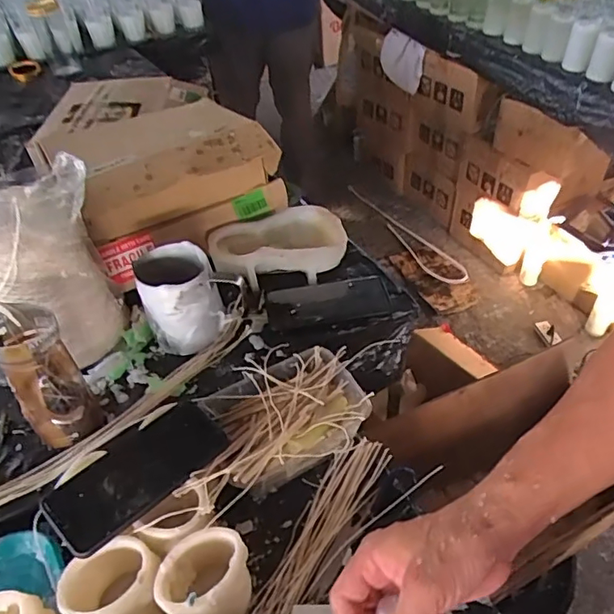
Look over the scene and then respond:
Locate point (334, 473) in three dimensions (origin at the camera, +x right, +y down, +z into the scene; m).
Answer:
(0.029, 0.180, 0.554)

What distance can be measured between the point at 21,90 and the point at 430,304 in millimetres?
1202

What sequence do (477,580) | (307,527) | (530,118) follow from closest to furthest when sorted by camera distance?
(477,580) < (307,527) < (530,118)

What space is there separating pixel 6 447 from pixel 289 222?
445 millimetres

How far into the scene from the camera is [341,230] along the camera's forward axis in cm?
74.2

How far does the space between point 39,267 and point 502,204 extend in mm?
1510

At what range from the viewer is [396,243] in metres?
1.979

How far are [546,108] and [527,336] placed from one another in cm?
63.5

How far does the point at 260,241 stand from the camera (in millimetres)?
764

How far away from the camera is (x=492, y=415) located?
752 mm

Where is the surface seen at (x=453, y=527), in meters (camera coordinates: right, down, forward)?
(0.097, 0.147, 0.333)

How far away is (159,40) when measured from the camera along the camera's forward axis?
4.767 ft

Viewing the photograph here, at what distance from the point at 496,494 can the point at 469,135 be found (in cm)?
166.3

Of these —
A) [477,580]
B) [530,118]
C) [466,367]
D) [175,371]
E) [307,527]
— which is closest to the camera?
[477,580]

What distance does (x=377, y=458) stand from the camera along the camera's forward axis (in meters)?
0.568

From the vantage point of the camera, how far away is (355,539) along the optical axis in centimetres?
51.4

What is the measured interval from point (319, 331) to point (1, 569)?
40.5 centimetres

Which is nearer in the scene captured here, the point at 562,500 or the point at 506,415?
the point at 562,500

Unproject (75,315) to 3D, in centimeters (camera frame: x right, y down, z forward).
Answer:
(-25.1, 1.2, 60.7)

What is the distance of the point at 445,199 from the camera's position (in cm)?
197.2

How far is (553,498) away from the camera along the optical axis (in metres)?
0.342

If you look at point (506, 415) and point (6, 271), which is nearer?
point (6, 271)

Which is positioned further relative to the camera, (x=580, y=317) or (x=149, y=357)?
(x=580, y=317)
